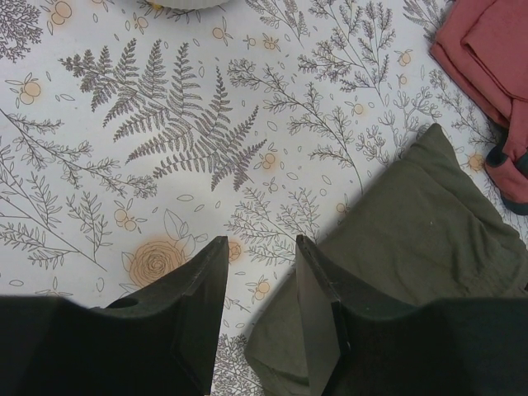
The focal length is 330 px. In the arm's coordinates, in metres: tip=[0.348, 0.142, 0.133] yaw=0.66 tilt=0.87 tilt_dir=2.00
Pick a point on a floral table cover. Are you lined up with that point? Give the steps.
Floral table cover: pixel (163, 129)
Where the gripper would land if lowered straight down: (224, 221)
Error right in the image ≈ -0.047 m
Error up in the image ≈ 0.070 m
Image right, in the arm's axes = (cos(yaw), sin(yaw)) = (cos(0.66), sin(0.66)) = (0.790, 0.613)
Image up, in the arm's axes = (-sin(yaw), cos(yaw)) = (-0.613, 0.790)
Move = error right × image right + error up × image up = -0.047 × (0.790, 0.613) + 0.070 × (-0.613, 0.790) = (-0.080, 0.026) m
Goal = tip + move = (0.348, 0.142) + (-0.080, 0.026) = (0.268, 0.168) m
Length of the move = √((-0.080)² + 0.026²) = 0.084 m
Lined up (within 0.02 m)? 0.084 ≥ 0.02, so no
